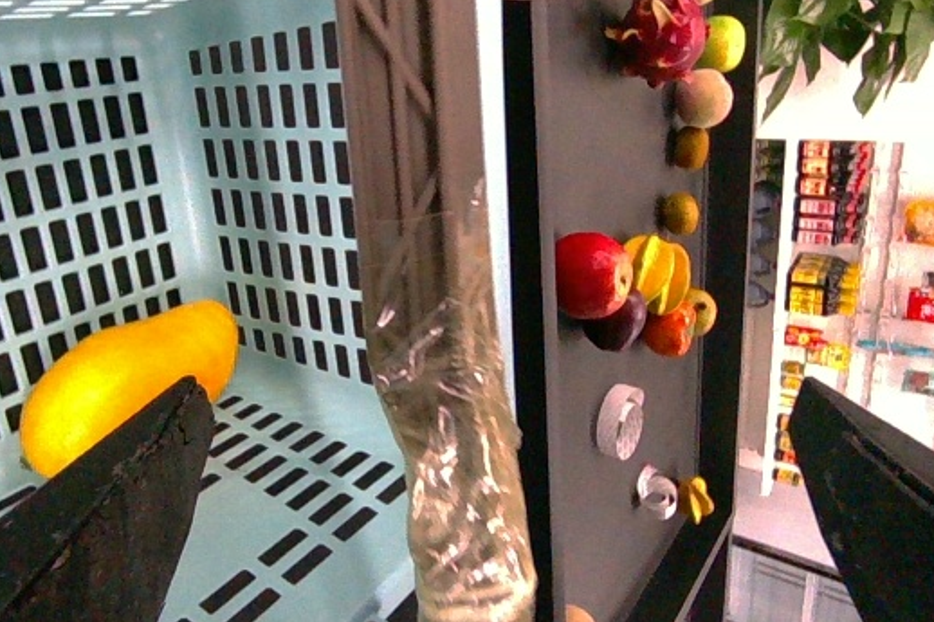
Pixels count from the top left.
my fingertips and the basket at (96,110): how far apart in inches?
=> 13.0 inches from the fingertips.
